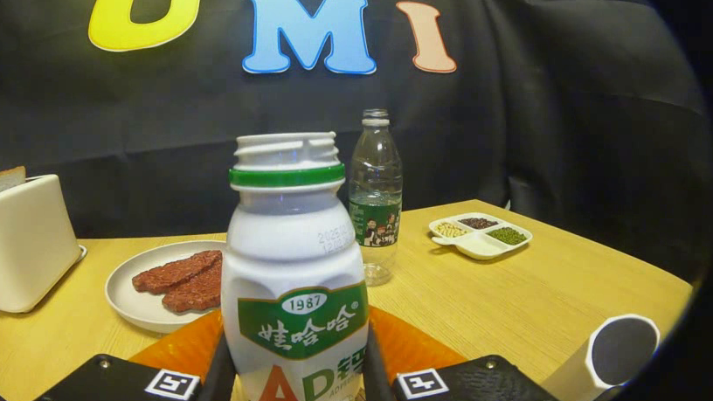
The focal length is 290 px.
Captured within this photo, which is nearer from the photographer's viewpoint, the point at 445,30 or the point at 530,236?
the point at 530,236

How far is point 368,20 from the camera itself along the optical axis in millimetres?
611

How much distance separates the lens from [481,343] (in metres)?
0.191

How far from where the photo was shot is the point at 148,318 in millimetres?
174

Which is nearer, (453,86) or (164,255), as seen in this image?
(164,255)

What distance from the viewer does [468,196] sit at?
0.866 m

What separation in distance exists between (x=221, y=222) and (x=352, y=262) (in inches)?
21.53

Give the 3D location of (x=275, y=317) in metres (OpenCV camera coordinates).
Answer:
(-0.023, 0.041, 0.078)

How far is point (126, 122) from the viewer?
1.367ft

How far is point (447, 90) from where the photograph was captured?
29.63 inches

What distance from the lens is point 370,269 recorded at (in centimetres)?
30.5

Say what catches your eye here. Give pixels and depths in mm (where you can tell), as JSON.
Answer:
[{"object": "white juice bottle", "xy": [294, 280], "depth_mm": 79}, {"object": "white toaster", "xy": [10, 240]}, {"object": "white cup", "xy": [613, 360]}, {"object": "clear water bottle", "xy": [375, 197]}, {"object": "divided snack dish", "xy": [481, 235], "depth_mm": 432}, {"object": "orange mat", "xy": [178, 348], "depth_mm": 78}]

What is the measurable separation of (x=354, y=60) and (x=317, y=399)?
2.354ft

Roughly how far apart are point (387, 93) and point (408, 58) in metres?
0.144

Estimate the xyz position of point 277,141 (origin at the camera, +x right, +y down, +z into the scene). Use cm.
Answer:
(-2.3, -2.0, 8.2)

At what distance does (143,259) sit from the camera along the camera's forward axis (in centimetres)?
24.2

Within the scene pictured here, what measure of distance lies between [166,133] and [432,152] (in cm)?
66.4

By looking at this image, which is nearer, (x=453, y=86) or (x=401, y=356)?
(x=401, y=356)
